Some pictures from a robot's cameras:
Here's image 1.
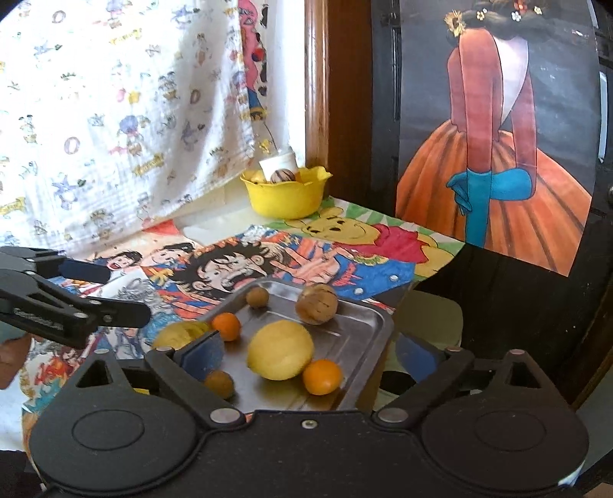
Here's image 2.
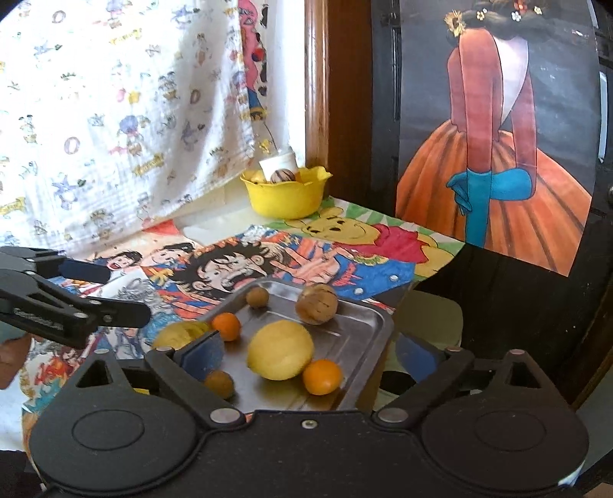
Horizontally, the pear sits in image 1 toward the left.
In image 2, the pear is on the left.
